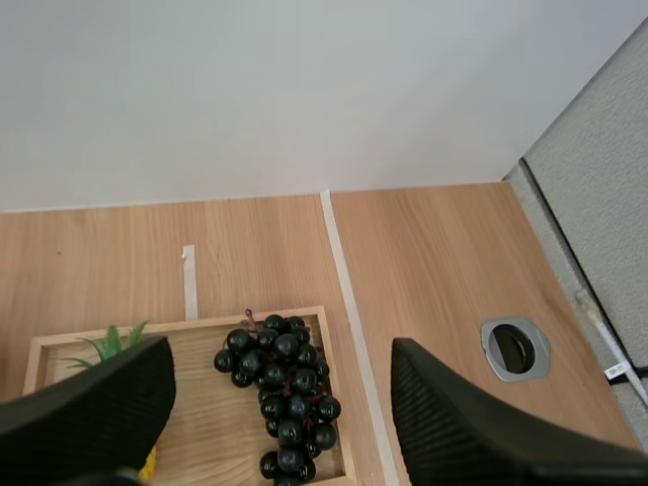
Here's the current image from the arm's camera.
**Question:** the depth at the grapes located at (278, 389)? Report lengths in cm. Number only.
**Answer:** 33.4

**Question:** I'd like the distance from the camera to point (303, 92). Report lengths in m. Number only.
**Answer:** 0.346

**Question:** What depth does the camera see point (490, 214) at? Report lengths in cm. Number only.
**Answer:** 51.6

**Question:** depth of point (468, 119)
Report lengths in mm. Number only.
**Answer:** 420

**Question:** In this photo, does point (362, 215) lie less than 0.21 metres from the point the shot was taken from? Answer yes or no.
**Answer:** No.

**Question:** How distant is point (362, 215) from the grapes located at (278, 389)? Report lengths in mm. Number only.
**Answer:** 235

